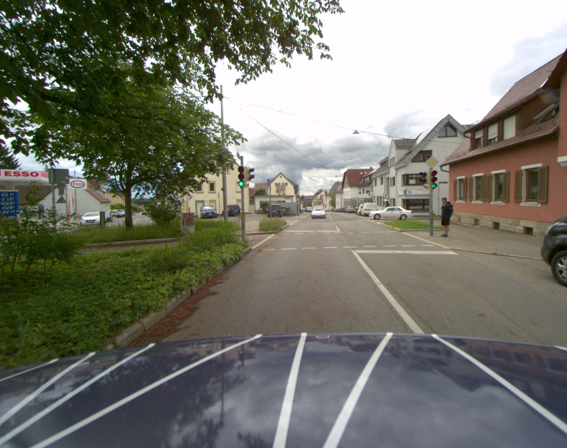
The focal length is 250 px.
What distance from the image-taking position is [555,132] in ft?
27.9

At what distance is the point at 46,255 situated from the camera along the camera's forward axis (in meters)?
4.42

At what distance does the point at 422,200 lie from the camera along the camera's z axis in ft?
106

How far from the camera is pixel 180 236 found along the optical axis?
12.0 meters

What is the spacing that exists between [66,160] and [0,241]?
1645 mm

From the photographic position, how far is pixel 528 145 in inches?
386

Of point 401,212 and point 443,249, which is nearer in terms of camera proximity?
point 443,249

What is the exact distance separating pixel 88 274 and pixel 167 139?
3154 mm

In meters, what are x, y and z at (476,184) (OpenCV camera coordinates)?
(12.08, -2.46, 14.67)

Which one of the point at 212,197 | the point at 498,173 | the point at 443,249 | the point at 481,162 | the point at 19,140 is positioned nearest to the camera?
the point at 19,140

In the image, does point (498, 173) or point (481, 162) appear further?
point (481, 162)

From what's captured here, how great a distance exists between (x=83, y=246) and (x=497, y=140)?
18097mm

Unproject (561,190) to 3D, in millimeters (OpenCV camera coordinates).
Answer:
(10725, -1267, 8789)

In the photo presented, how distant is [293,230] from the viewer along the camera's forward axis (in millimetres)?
15800

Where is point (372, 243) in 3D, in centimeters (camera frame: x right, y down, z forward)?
(363, 79, 1006)

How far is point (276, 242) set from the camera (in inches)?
435

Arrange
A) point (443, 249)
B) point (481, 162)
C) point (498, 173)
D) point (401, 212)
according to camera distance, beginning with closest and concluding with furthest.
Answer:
point (443, 249) → point (498, 173) → point (481, 162) → point (401, 212)

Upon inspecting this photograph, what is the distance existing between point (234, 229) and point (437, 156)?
26129mm

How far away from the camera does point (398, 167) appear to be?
30.8 metres

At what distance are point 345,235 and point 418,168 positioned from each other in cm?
2128

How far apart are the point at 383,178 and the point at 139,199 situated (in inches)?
1512

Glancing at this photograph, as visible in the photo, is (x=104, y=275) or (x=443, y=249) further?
(x=443, y=249)

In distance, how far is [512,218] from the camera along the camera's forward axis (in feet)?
37.7
